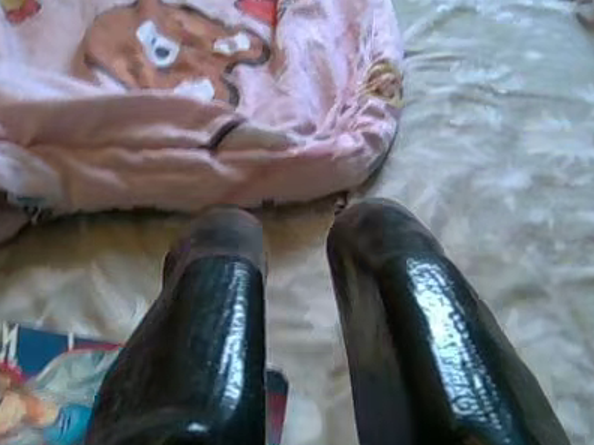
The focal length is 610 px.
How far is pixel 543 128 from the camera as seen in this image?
2.050ft

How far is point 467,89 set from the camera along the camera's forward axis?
661 mm

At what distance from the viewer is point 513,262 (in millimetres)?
485

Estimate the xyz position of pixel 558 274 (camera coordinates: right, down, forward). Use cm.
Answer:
(20.7, 4.2, 48.1)

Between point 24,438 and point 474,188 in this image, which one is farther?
point 474,188

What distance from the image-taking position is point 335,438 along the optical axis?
14.23 inches

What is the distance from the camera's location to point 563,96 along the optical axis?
0.672 meters

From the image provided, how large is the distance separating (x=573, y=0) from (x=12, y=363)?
82.4 centimetres

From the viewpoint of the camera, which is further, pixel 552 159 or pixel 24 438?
pixel 552 159

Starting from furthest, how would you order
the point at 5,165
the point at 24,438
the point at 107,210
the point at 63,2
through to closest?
the point at 63,2 → the point at 107,210 → the point at 5,165 → the point at 24,438

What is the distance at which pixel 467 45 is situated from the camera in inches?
28.67

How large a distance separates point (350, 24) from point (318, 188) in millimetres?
274

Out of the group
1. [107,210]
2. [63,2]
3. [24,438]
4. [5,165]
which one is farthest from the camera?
[63,2]

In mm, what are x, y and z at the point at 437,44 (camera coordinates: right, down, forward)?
(167, -214, 723)

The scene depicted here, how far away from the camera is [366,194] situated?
0.518m

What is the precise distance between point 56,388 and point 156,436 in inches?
12.98

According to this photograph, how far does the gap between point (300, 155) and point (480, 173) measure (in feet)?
0.629

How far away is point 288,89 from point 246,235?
51.6 centimetres

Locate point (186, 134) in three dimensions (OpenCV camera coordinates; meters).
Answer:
(-0.085, -0.068, 0.458)

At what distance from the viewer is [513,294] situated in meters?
0.462

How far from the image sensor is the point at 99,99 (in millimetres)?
439

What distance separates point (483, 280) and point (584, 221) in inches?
5.20

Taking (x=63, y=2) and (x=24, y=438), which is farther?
(x=63, y=2)
